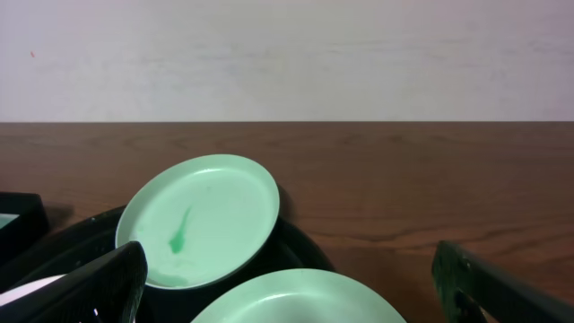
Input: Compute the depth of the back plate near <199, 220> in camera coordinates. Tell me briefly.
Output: Around 13.2 inches.
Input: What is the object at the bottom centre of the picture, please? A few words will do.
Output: A pale green plate
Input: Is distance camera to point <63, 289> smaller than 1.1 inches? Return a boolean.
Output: false
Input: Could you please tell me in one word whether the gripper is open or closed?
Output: Open
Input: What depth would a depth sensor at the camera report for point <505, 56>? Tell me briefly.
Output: Estimated at 18.9 inches.
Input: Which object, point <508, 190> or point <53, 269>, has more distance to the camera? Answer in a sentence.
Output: Point <508, 190> is deeper.
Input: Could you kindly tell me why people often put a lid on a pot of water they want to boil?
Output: A lid keeps the heat in, so the water boils faster.
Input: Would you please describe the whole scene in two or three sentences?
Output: Pale, round plates sit on a brown wooden surface, and one of them has a darker green smear on it. Something black and rounded lies beneath them, and a plain white wall is behind. Dark gripper fingers show at the lower left and lower right edges.
